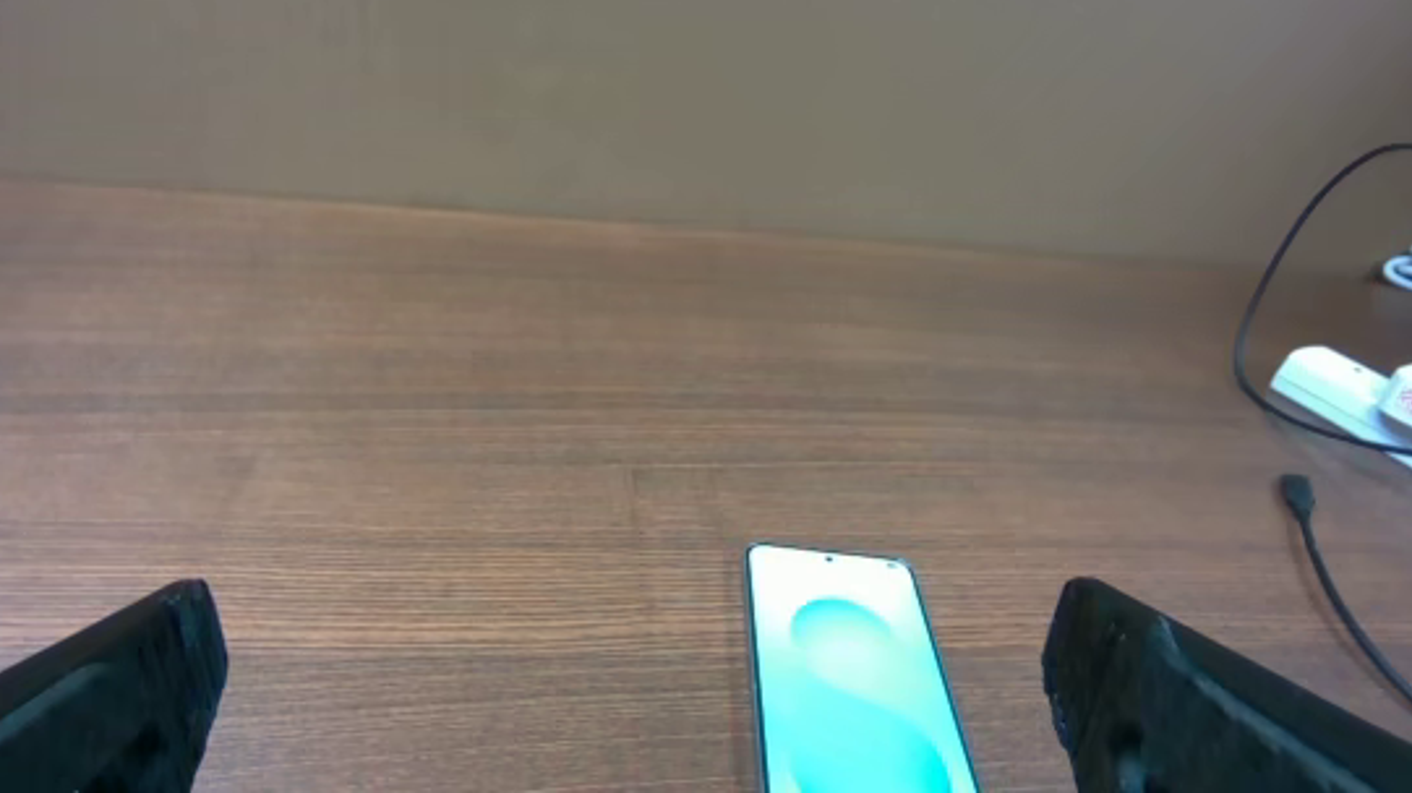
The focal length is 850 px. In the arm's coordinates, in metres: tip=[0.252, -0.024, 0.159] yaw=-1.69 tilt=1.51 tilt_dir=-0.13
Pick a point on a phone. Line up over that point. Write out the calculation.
Phone: pixel (857, 716)
Where the gripper would land: below the image
Error right in the image: about 0.098 m
Error up in the image: about 0.117 m
Image right, in the arm's axes = (cos(yaw), sin(yaw)) = (cos(-1.69), sin(-1.69)) = (-0.119, -0.993)
Image up, in the arm's axes = (-sin(yaw), cos(yaw)) = (0.993, -0.119)
Move = error right * image right + error up * image up = 0.098 * (-0.119, -0.993) + 0.117 * (0.993, -0.119) = (0.105, -0.111) m
New position = tip + move = (0.252, -0.024) + (0.105, -0.111) = (0.357, -0.135) m
Distance to move = sqrt(0.105^2 + (-0.111)^2) = 0.153 m
Lined up to begin with (within 0.02 m)? 0.153 >= 0.02, so no
